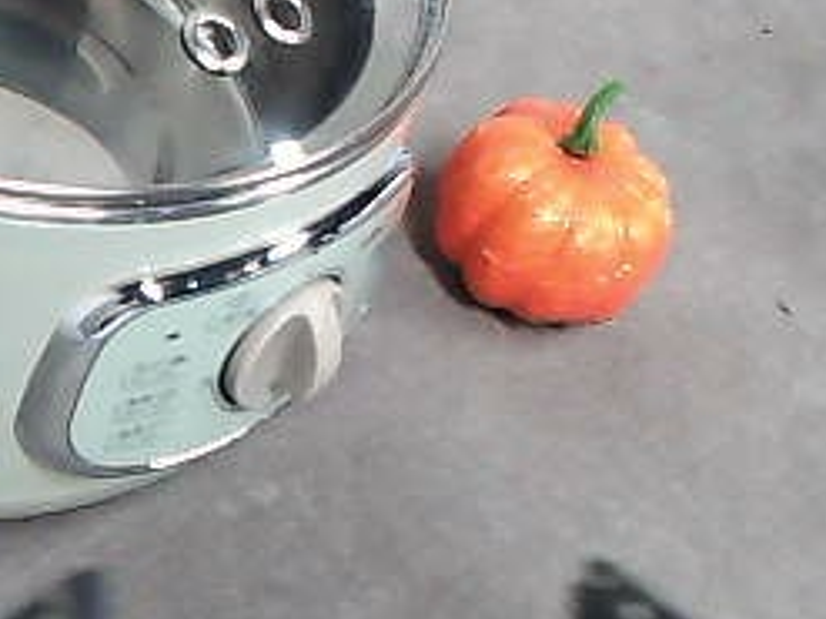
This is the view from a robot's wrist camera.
Give me the depth of the orange pumpkin at (553, 205). (in inches) -> Its depth is about 19.8 inches.
Looking at the knob at (285, 359), how wide is it, in inches? -> Best guess: 1.5 inches.
Exceeds 5.8 inches in width: the orange pumpkin at (553, 205)? -> nope
